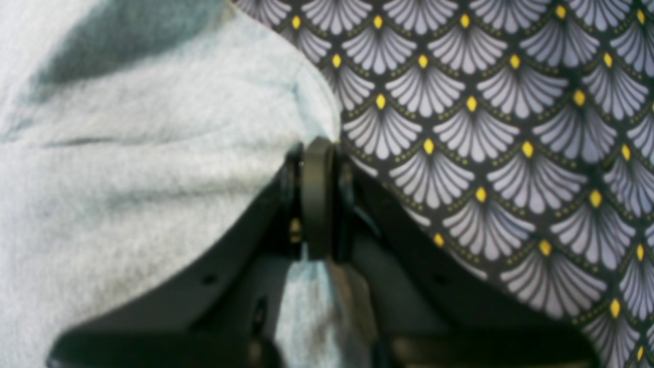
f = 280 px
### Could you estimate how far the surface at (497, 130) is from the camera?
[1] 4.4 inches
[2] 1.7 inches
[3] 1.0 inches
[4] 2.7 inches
[1]

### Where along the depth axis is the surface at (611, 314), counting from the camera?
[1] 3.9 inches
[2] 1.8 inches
[1]

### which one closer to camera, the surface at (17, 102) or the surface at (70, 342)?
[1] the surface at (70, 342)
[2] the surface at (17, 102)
[1]

